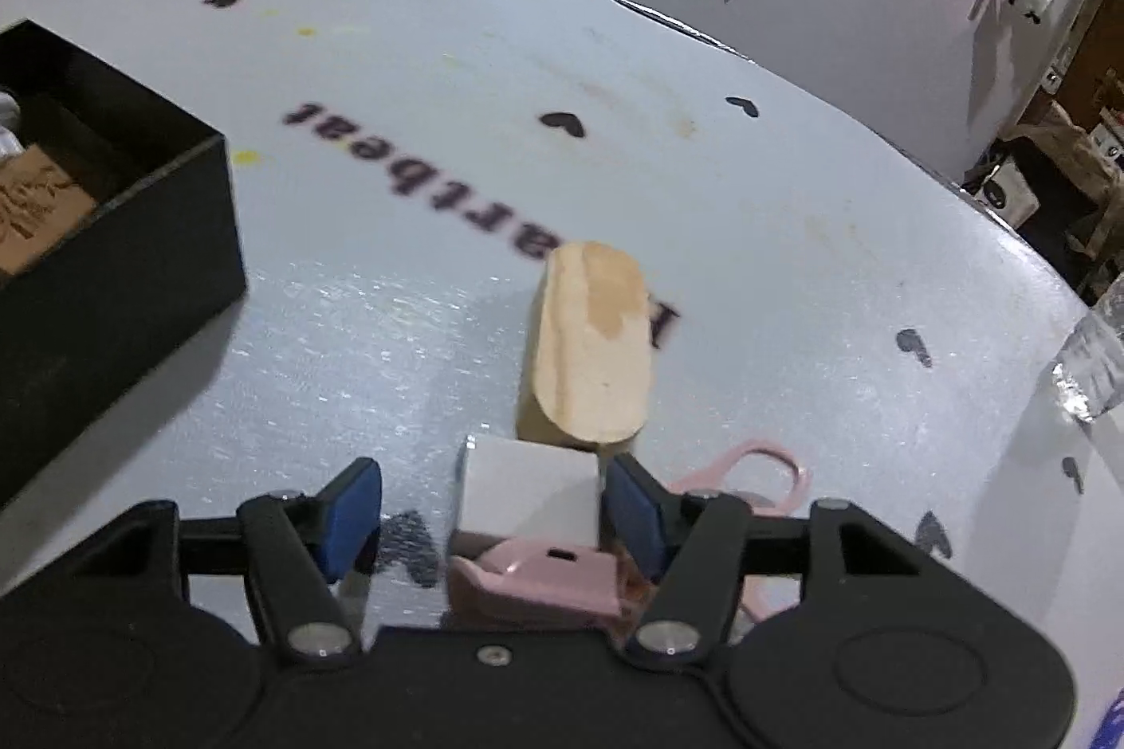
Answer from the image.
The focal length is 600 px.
Am I right that the wooden block located at (586, 378) is wider than 8 centimetres? nope
what depth is the wooden block located at (586, 378) at about 18.1 centimetres
